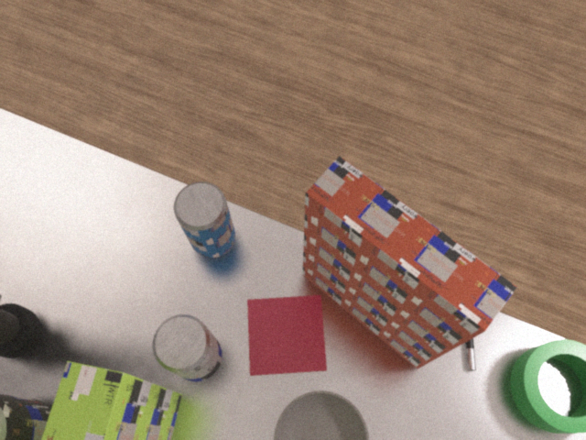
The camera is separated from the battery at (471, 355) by 0.75 m.
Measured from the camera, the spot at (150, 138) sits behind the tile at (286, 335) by 0.98 m.
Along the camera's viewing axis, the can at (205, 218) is 0.70 m out.
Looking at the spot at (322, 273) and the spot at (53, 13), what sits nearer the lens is the spot at (322, 273).
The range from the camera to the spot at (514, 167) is 1.70 m.
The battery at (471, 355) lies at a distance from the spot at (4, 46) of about 1.80 m.
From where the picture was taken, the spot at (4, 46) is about 1.87 m away.
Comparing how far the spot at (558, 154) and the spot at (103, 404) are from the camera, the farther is the spot at (558, 154).
